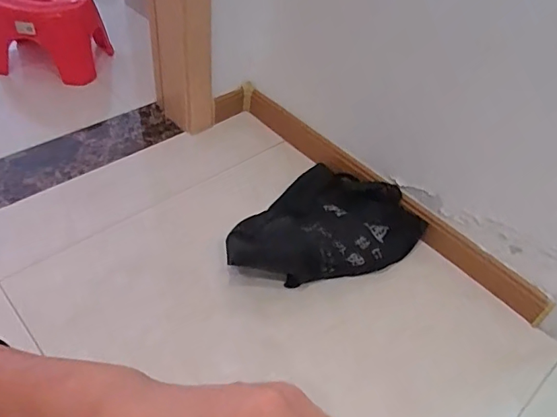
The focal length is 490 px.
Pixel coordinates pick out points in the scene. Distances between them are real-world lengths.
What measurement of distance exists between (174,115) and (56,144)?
1.014 feet

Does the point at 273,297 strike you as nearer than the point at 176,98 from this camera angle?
Yes

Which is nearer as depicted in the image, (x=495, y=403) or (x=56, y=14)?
(x=495, y=403)

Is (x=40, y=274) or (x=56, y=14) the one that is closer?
(x=40, y=274)

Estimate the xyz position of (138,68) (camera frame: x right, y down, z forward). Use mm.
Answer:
(-430, -431, 1505)

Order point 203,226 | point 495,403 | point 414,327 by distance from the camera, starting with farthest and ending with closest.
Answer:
point 203,226 → point 414,327 → point 495,403

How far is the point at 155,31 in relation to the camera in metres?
1.25

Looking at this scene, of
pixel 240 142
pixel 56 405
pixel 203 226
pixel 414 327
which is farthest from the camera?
pixel 240 142

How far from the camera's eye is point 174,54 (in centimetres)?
128.1

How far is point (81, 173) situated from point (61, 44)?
0.49m

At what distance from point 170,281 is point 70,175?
0.41m

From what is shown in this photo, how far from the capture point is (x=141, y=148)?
4.249 feet

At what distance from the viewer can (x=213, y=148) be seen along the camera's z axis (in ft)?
4.18

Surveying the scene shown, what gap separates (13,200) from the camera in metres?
1.09

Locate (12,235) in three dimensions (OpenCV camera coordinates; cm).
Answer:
(-55.1, 5.6, 101.6)

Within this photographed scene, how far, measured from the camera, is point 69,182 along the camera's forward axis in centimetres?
114.7

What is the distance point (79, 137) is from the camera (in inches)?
51.62

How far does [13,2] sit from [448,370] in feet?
4.53

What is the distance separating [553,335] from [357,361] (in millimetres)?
389

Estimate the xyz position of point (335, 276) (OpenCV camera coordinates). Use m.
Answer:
(0.117, 0.139, 1.006)

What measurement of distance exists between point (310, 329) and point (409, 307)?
0.20m

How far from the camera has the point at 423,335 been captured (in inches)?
36.25

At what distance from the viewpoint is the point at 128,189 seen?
1115mm
